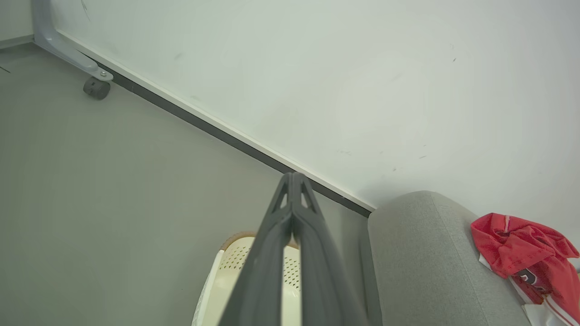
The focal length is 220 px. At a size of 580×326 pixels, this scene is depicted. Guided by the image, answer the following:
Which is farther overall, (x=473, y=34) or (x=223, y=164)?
(x=223, y=164)

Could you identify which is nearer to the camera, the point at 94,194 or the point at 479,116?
the point at 94,194

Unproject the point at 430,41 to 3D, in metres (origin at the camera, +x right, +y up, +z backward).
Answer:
(0.332, 0.312, -0.509)

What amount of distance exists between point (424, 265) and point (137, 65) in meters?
0.926

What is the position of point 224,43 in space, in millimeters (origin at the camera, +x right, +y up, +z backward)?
(-173, 330, -553)

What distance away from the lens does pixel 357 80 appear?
0.581 metres

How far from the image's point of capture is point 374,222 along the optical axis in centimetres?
71.6

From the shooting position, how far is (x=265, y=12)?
50.3cm

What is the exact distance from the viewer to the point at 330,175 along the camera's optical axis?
798mm

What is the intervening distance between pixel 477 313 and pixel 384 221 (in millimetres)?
308

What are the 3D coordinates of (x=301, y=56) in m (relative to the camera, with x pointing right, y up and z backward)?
(0.024, 0.297, -0.558)

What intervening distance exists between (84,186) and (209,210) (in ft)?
0.886

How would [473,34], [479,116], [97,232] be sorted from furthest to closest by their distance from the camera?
[479,116] → [473,34] → [97,232]

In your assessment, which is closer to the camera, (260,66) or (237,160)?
(260,66)

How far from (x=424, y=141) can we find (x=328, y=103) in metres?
0.330

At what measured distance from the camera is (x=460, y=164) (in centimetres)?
71.5

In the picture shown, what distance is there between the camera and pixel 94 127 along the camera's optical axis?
53.1 cm

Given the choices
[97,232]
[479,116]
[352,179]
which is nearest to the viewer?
[97,232]

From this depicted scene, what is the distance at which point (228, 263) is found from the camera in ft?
1.624

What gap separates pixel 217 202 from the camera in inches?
23.85

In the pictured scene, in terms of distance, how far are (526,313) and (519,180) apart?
0.516 m

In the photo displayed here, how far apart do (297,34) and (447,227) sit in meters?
0.606

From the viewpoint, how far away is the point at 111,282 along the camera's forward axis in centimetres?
38.3
